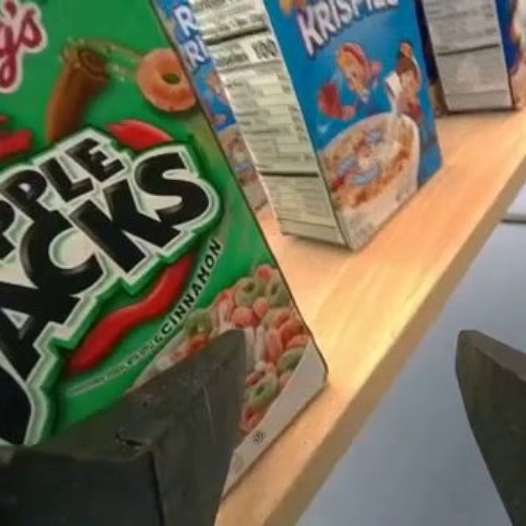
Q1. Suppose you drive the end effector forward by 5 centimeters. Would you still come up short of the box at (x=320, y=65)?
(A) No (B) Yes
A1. B

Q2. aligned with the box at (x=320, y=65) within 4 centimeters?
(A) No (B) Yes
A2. A

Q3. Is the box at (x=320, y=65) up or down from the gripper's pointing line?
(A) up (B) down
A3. A

